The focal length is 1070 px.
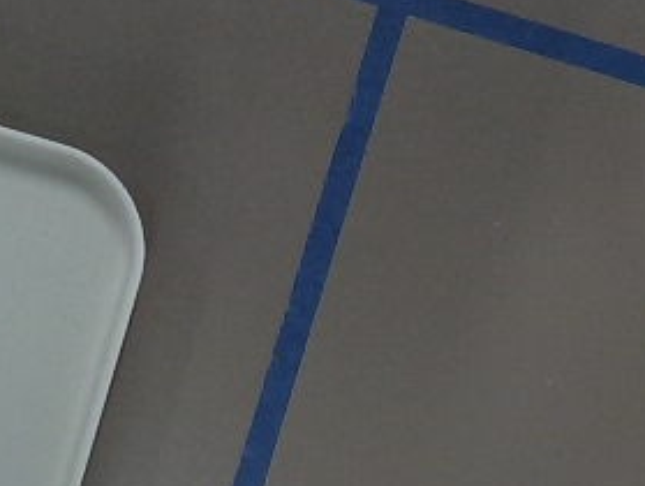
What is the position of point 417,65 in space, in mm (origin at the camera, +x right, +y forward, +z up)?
(31, 359, 59)

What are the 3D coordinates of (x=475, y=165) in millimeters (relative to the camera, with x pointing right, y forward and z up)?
(50, 361, 26)

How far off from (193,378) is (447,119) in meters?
0.121

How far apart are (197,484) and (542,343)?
124 mm

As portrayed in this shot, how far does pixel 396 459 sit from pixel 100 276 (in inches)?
4.55

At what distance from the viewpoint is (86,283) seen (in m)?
0.346

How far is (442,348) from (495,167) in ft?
0.206

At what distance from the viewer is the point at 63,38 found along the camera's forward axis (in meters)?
0.348

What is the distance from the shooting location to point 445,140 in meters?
0.360

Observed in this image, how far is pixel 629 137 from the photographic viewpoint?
36.6 cm

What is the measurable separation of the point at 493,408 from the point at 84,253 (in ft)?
0.477

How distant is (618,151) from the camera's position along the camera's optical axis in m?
0.366

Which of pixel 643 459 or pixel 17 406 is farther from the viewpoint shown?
pixel 643 459

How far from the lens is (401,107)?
0.358m

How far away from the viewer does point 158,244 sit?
35.1 cm

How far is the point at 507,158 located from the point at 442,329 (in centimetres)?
6.1

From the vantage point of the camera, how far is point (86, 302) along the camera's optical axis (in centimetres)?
34.6

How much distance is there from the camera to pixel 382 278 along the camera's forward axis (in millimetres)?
358

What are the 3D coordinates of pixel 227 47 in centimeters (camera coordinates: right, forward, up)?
(-3.2, 35.3, 6.5)
